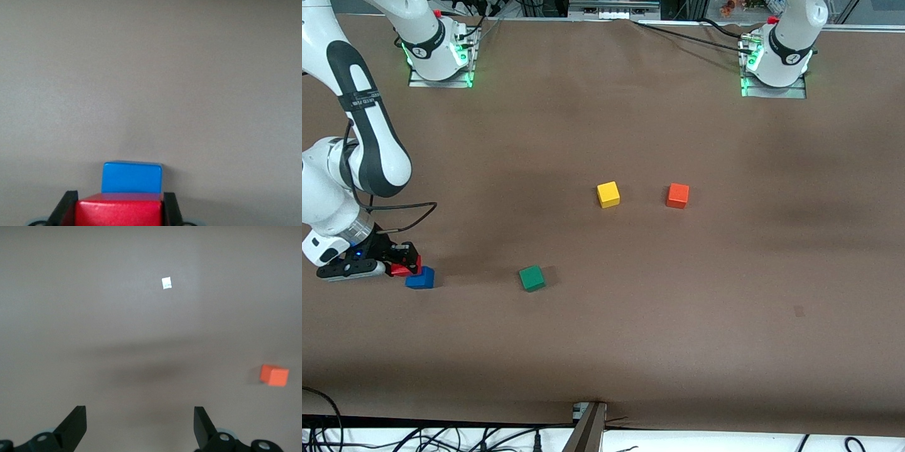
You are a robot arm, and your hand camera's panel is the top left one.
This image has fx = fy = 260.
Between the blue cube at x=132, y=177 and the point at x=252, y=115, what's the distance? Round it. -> ~5 inches
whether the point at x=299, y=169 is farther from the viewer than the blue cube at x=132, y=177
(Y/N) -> Y
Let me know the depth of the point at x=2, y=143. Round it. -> ~11 inches
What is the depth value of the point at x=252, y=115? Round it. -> ~10 inches
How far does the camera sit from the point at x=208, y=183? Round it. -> ~10 inches
